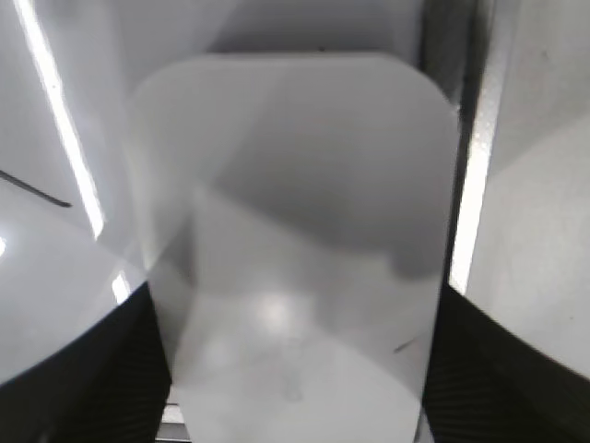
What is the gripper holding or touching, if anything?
It seems to be holding a pale grey, round-cornered object between its dark fingers.
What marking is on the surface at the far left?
a thin dark line
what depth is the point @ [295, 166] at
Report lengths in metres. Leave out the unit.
0.082
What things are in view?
A blurry pale grey object with rounded corners, two dark gripper fingers, a shiny grey surface with bright streaks, and a paler surface on the right.
